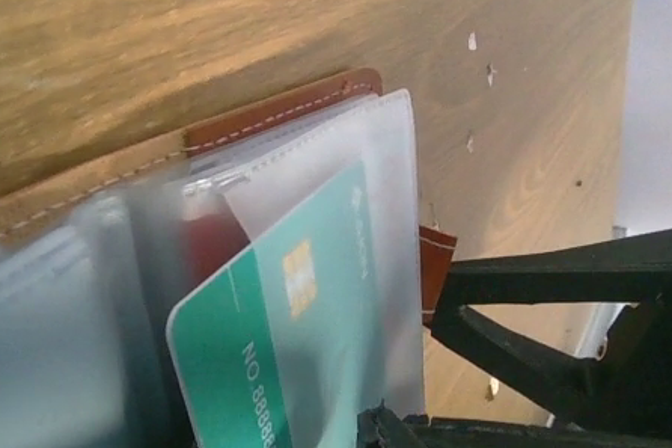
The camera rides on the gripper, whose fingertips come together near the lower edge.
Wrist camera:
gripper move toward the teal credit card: Left: 2 mm, then up: 21 mm, then back: 1 mm.
